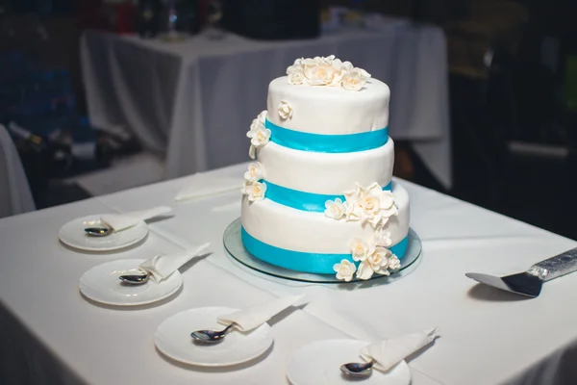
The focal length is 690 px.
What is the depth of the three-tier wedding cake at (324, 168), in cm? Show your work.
Opposite edges: (338, 58), (340, 280)
True size across the line of sight ≈ 38.3 cm
Size in pixels = sqrt((340 - 338)^2 + (280 - 58)^2) = 222 px
Distance = focal length * true size / size in pixels = 690 * 38.3 / 222 = 119.0 cm
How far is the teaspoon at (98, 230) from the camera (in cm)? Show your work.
Opposite edges: (86, 234), (111, 227)
True size across the line of sight ≈ 5.0 cm
Size in pixels = sqrt((111 - 86)^2 + (234 - 227)^2) = 26 px
Distance = focal length * true size / size in pixels = 690 * 5.0 / 26 = 132.7 cm
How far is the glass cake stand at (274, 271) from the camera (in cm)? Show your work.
Opposite edges: (222, 243), (420, 254)
True size across the line of sight ≈ 36.1 cm
Size in pixels = sqrt((420 - 222)^2 + (254 - 243)^2) = 198 px
Distance = focal length * true size / size in pixels = 690 * 36.1 / 198 = 125.8 cm
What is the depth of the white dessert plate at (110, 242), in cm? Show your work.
Opposite edges: (58, 233), (148, 233)
True size across the line of sight ≈ 16.9 cm
Size in pixels = 148 - 58 = 90 px
Distance = focal length * true size / size in pixels = 690 * 16.9 / 90 = 129.6 cm
